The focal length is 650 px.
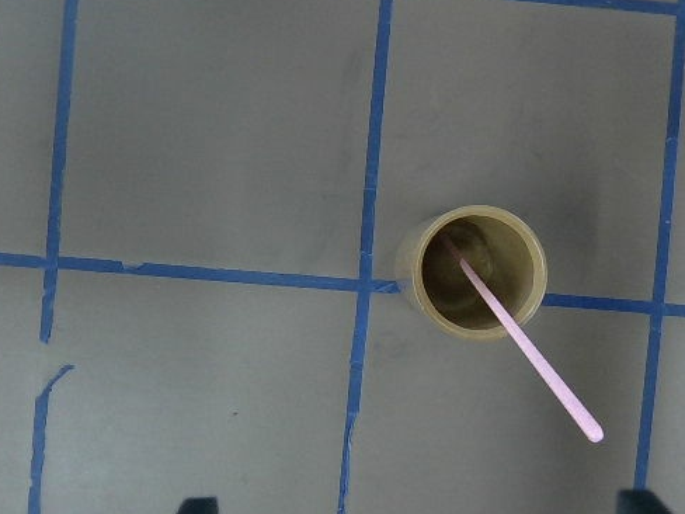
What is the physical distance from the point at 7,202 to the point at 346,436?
321 mm

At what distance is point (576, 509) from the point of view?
20.43 inches

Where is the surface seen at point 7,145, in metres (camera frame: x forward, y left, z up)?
(0.515, 0.259, 0.086)

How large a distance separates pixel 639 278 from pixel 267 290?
297 millimetres

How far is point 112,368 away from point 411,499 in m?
0.259

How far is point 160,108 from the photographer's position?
1.688 feet

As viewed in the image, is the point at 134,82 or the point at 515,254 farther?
the point at 134,82

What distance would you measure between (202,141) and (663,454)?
0.446 metres

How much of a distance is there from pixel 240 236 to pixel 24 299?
0.175 m

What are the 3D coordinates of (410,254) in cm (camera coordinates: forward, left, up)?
(42.5, -4.4, 0.1)

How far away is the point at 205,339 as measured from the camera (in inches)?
20.36

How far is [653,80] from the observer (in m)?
0.514

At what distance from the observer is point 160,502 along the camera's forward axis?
20.44 inches

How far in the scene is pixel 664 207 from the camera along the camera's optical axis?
51.5 centimetres

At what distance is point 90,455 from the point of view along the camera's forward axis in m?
0.519

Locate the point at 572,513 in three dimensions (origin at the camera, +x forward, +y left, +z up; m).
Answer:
(0.519, -0.186, -0.208)

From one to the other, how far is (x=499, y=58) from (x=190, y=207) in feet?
0.882

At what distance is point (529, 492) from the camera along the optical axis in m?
0.519

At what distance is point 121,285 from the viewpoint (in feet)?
1.695

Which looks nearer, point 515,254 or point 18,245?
point 515,254

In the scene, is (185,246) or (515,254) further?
(185,246)
